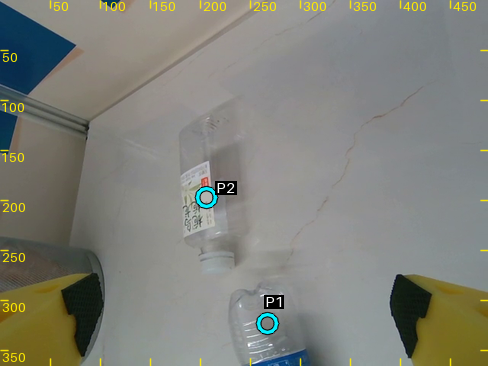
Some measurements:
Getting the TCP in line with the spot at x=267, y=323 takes 20 millimeters to the right and 164 millimeters down.
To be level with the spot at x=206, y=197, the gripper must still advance 230 millimeters.
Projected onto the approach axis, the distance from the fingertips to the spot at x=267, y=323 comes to 116 millimeters.
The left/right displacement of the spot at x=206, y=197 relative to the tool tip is 45 millimeters to the left.
